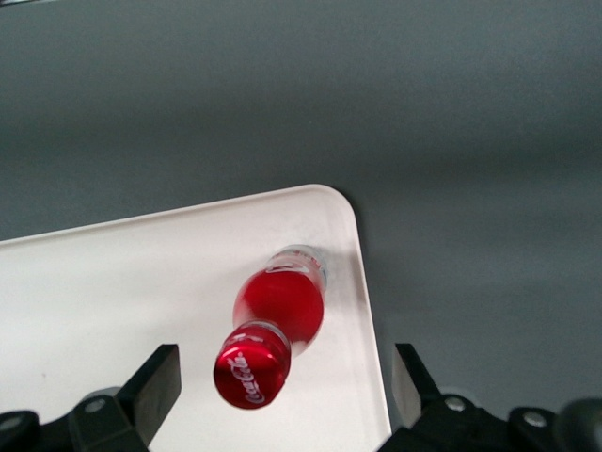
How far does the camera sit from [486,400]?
1.030 feet

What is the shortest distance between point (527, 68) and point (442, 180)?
0.371ft

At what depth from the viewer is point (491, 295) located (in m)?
0.307

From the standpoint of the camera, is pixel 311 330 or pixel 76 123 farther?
pixel 76 123

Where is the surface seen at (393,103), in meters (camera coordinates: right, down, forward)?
(0.073, -0.103, 0.301)

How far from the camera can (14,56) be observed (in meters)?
0.314

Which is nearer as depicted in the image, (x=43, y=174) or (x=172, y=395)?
(x=172, y=395)

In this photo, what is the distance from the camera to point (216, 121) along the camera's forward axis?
309mm

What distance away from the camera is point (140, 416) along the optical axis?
0.108 metres

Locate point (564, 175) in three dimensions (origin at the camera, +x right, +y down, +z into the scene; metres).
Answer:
(0.215, -0.042, 0.298)

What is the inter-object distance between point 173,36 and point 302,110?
0.127 metres

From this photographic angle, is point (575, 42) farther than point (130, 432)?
Yes

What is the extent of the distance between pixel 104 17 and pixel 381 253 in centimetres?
31.2

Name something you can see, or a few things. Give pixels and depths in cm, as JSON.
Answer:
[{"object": "tray", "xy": [113, 293], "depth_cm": 32.3}, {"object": "coke bottle", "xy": [272, 330], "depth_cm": 15.2}]

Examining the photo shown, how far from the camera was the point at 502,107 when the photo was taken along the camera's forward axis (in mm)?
297

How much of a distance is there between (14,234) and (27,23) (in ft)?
0.606

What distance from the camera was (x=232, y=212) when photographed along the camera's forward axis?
312 millimetres

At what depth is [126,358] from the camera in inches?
12.85
